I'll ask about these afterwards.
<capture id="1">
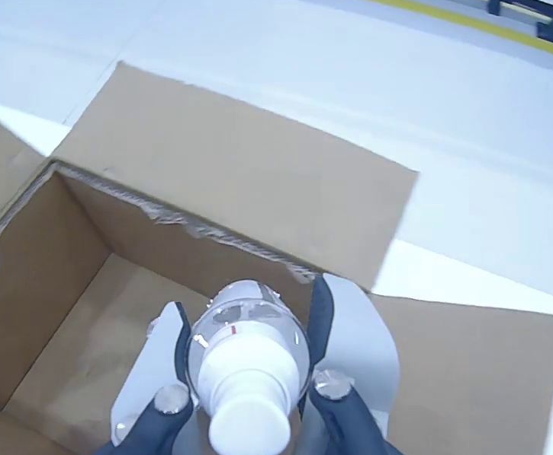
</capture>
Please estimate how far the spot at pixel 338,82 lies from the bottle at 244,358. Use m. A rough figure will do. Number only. 1.8
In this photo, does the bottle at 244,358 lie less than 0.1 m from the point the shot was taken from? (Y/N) Y
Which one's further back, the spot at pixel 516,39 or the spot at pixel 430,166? spot at pixel 516,39
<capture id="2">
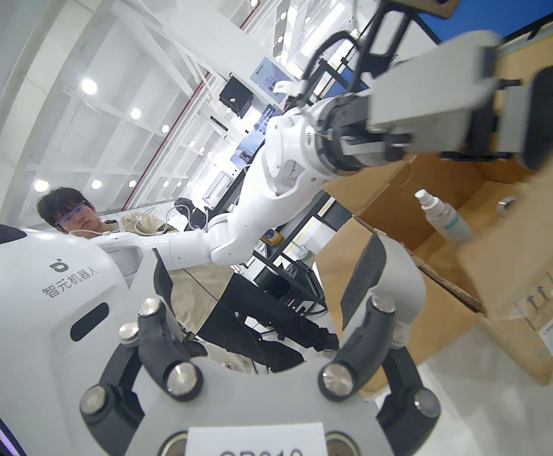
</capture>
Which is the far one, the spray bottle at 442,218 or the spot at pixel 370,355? spray bottle at 442,218
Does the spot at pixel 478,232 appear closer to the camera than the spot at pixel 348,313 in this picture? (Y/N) N
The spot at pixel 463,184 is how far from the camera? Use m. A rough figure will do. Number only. 0.4
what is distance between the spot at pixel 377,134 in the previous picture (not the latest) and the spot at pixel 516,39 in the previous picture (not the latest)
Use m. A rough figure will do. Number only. 1.1
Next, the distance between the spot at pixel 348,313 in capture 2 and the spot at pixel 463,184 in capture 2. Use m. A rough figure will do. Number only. 0.5
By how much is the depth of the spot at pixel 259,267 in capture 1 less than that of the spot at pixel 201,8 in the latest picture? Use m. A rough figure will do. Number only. 2.9
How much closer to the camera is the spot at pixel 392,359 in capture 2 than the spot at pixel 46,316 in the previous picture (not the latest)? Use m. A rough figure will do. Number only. 0.3
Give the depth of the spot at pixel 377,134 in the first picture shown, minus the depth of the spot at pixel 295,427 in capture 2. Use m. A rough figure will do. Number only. 1.5
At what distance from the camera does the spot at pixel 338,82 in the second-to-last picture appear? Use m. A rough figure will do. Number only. 1.7
